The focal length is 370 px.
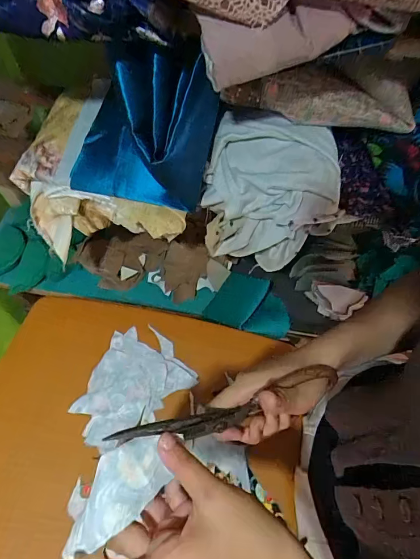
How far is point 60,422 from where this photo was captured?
1.983 ft

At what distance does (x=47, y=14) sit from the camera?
33.2 centimetres

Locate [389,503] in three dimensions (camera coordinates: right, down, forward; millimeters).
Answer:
(123, 153, 251)

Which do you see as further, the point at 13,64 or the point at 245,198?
the point at 13,64

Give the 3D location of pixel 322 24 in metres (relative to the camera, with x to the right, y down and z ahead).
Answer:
(0.099, -0.224, 0.314)

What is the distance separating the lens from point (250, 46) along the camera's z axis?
322 millimetres

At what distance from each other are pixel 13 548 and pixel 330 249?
697 millimetres

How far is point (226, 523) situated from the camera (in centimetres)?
23.5

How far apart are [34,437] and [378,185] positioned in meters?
0.634

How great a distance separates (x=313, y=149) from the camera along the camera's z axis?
463 millimetres

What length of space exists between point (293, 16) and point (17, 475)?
67.7cm

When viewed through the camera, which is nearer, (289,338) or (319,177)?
(319,177)

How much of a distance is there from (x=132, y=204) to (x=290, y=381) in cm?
33.8

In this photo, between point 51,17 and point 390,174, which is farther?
point 390,174

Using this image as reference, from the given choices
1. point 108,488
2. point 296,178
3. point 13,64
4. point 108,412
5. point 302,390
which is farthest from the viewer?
point 13,64

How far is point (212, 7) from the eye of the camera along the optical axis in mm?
301

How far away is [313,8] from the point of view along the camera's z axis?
1.010ft

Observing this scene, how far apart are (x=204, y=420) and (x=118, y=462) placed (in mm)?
68

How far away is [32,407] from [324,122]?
0.608 metres

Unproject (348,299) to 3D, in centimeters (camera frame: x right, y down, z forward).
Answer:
(26.5, 3.7, 69.5)

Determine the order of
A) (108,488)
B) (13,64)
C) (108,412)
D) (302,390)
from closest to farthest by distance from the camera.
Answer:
(108,488)
(302,390)
(108,412)
(13,64)

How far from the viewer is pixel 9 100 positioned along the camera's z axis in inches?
26.83

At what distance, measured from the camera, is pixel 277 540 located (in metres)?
0.237
